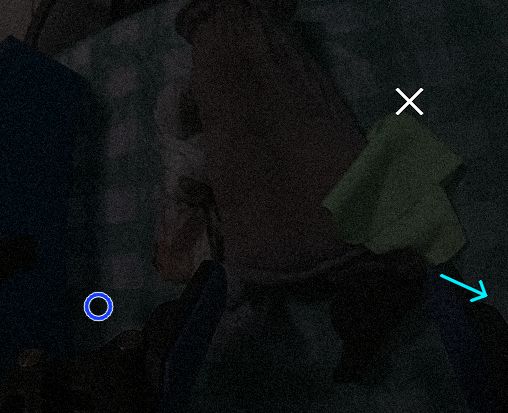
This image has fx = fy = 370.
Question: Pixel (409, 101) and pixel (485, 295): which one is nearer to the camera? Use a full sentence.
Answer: Out of pixel (409, 101) and pixel (485, 295), closest to the camera is pixel (485, 295).

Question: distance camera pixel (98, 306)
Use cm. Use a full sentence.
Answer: Pixel (98, 306) appears at a camera distance of 31.0 cm.

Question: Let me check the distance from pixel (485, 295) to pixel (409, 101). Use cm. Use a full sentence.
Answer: Measured in 3D, the distance from pixel (485, 295) to pixel (409, 101) is 14.2 cm.

